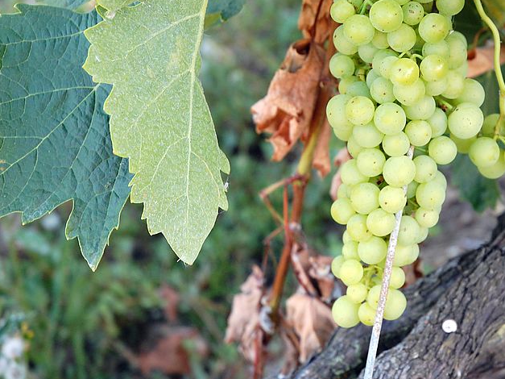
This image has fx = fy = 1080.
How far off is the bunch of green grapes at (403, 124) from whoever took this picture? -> I'd say 20.4 inches.
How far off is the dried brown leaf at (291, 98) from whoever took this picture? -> I'd say 25.3 inches.
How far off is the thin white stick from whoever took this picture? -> I'd say 20.5 inches.
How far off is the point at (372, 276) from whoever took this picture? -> I'd say 21.6 inches.
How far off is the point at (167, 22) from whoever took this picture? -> I'd say 20.5 inches.
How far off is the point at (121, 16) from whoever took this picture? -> I'd say 20.0 inches.
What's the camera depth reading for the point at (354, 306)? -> The depth is 21.4 inches.
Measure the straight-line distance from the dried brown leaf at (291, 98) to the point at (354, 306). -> Roughly 6.0 inches.
